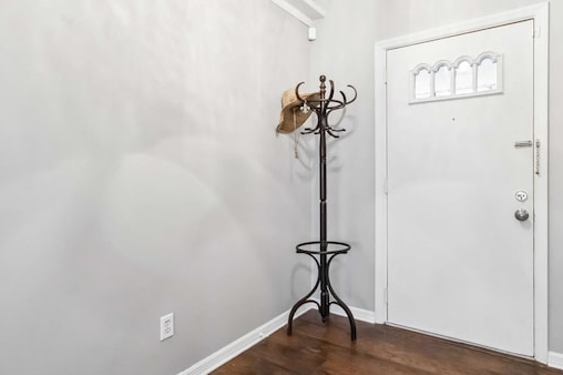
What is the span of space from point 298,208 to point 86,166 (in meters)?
1.57

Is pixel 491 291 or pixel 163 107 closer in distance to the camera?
pixel 163 107

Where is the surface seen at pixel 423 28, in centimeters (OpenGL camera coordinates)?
(99, 110, -224)

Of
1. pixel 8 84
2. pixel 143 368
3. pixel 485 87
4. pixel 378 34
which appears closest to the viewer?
pixel 8 84

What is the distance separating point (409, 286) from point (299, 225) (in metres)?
0.93

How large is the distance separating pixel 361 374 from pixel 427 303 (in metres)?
0.75

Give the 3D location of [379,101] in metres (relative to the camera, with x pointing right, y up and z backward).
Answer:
(0.73, 0.63, -2.42)

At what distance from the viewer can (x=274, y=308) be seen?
2.44m

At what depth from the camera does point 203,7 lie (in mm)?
1913

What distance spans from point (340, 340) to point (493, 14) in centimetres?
229

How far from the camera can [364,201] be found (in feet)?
8.33

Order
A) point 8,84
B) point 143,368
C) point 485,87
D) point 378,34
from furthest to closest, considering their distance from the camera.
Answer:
point 378,34
point 485,87
point 143,368
point 8,84

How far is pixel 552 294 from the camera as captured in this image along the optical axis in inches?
72.6

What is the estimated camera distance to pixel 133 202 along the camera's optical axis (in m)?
1.59

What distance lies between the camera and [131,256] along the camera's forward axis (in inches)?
62.7

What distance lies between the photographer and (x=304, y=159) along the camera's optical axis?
2.72 m

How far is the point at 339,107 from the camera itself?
7.46ft

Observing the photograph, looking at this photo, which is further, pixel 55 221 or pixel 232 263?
pixel 232 263

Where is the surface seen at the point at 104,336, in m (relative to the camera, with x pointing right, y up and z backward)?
(-0.74, -0.63, -1.50)

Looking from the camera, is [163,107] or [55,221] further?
[163,107]

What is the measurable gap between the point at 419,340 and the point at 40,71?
2.48m

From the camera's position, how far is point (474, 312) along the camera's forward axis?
2.09 meters

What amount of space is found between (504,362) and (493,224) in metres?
0.80
